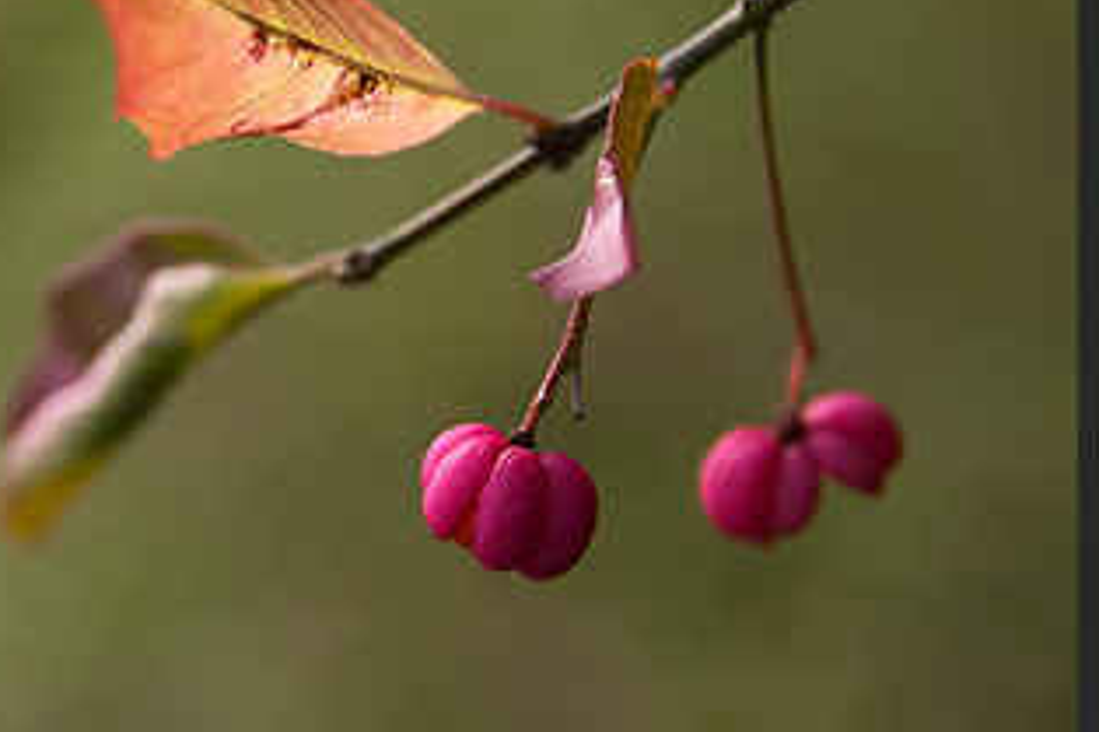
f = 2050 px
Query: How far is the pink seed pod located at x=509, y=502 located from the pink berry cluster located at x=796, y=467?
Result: 0.040 m
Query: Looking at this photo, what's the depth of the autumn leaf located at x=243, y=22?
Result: 0.133 m
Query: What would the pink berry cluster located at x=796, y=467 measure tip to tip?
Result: 0.017 m
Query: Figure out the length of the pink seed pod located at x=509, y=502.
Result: 0.012 m
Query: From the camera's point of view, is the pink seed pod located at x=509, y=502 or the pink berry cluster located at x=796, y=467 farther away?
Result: the pink berry cluster
